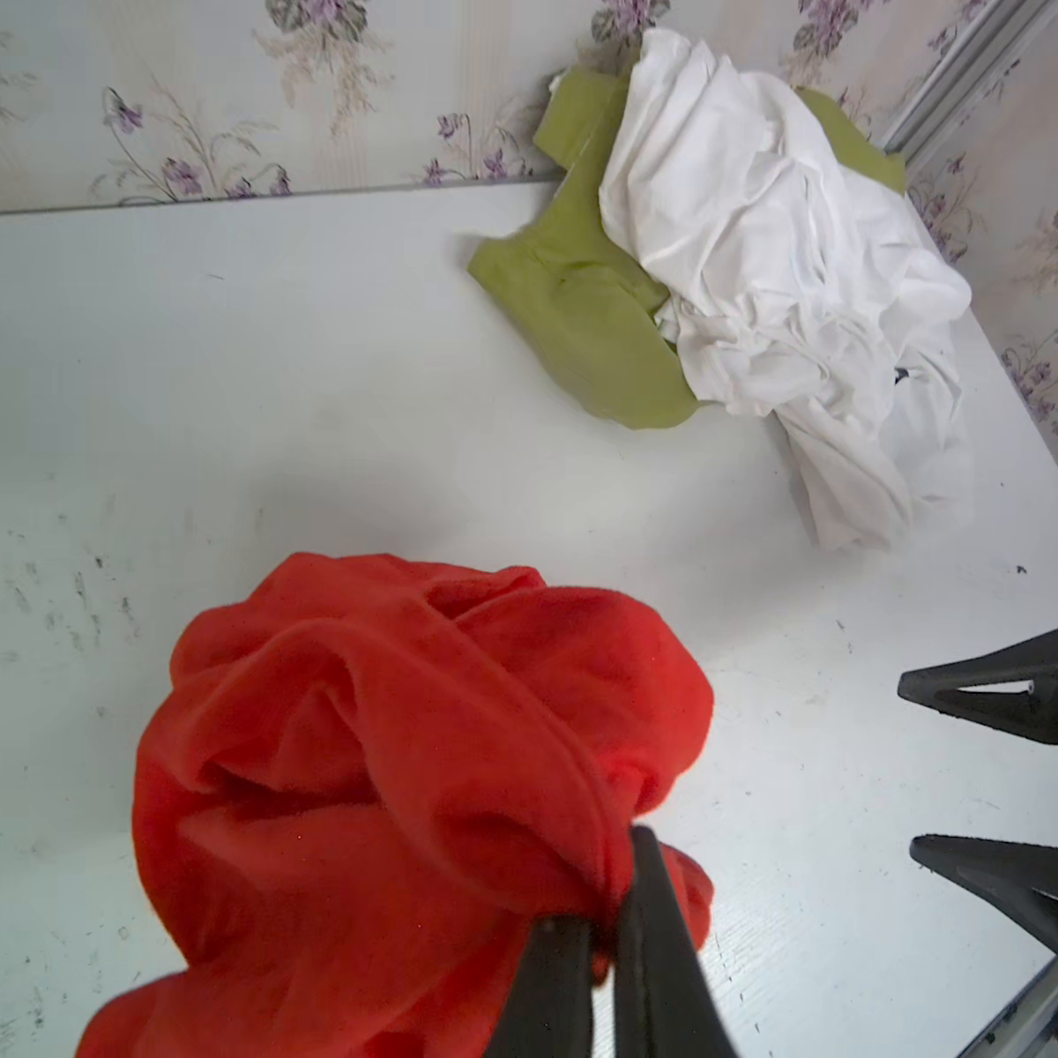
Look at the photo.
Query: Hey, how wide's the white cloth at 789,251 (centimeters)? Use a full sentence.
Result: Edge to edge, the white cloth at 789,251 spans 22.3 centimeters.
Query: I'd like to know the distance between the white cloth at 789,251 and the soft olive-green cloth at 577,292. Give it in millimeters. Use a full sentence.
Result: Between the white cloth at 789,251 and the soft olive-green cloth at 577,292, the distance is 161 millimeters.
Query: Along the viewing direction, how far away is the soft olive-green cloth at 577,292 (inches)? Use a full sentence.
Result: From the viewpoint of this photo, the soft olive-green cloth at 577,292 is 18.3 inches away.
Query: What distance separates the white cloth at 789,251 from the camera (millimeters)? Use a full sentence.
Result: The z-distance from the camera to the white cloth at 789,251 is 439 millimeters.
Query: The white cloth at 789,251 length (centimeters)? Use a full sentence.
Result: The object referred to as the white cloth at 789,251 is roughly 43.0 centimeters long.
